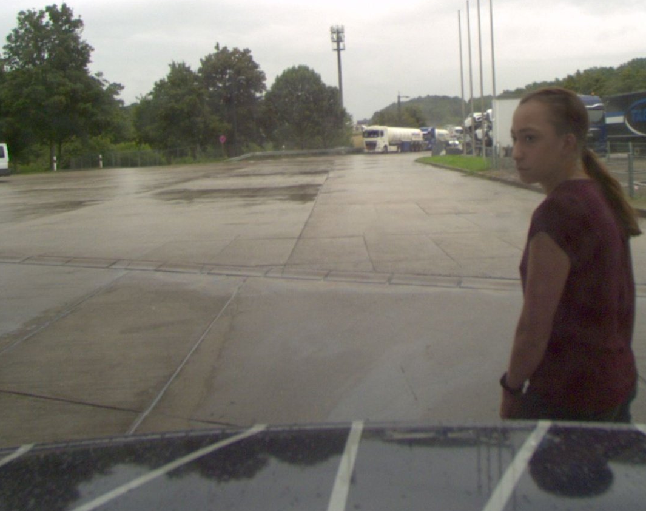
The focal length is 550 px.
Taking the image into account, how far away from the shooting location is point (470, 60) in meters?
31.5

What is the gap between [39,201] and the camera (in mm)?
18552

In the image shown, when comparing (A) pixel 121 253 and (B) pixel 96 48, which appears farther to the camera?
(B) pixel 96 48

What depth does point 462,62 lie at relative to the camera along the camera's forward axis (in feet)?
112

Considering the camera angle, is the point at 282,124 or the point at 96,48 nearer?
the point at 96,48

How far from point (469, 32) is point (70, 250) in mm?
28738

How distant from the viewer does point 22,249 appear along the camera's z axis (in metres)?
9.53

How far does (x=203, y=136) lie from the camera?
58.0 metres

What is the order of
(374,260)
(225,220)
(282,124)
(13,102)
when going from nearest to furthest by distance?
(374,260)
(225,220)
(13,102)
(282,124)

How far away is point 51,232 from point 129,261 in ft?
13.5

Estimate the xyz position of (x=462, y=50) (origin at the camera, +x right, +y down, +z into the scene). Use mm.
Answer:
(9170, -13347, 34009)

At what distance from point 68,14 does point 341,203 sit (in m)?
39.3

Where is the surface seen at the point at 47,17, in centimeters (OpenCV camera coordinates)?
(-2170, -1858, 4197)

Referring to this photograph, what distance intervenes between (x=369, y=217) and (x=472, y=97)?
23.7 metres

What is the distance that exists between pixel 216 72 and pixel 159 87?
603 cm

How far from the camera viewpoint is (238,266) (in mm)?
7740

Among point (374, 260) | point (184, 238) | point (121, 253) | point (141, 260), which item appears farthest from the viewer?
point (184, 238)

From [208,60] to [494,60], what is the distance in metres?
38.9

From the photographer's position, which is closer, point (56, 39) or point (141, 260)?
point (141, 260)

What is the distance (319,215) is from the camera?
12652mm

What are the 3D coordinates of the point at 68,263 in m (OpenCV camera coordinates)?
(-3.65, 0.05, 8.39)

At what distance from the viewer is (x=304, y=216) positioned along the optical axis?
12.4 metres

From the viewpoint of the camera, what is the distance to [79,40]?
42.0 meters
